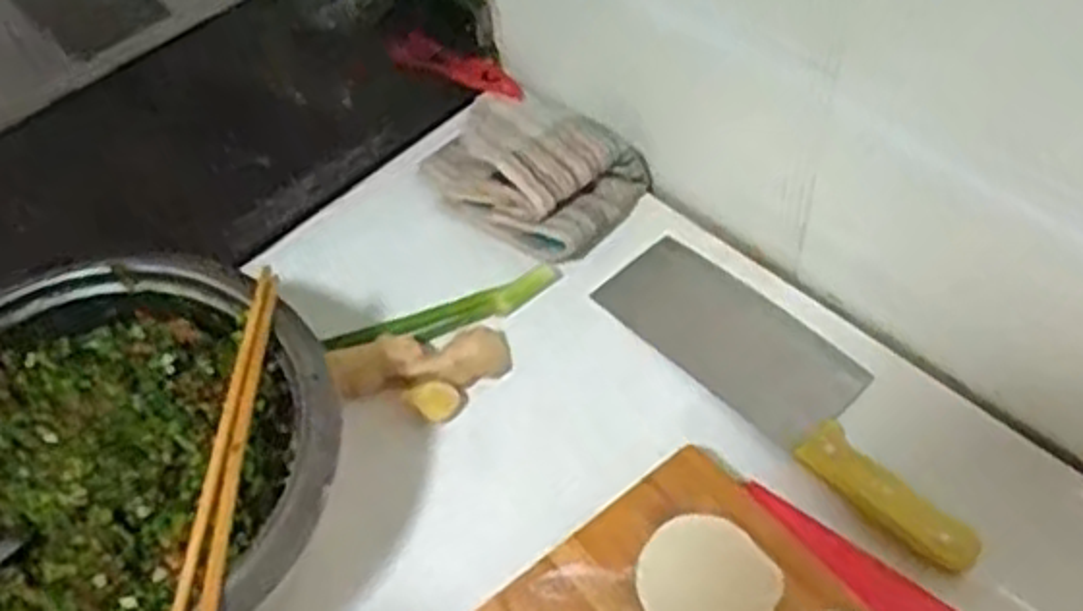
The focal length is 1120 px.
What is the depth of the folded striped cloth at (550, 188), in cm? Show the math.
Edges: (464, 119), (626, 217)
Physical size ≈ 13.5 cm
Size in the image = √((626 - 464)² + (217 - 119)²) = 189 px
Distance = focal length · physical size / size in the image = 1120 · 13.5 / 189 = 80.0 cm
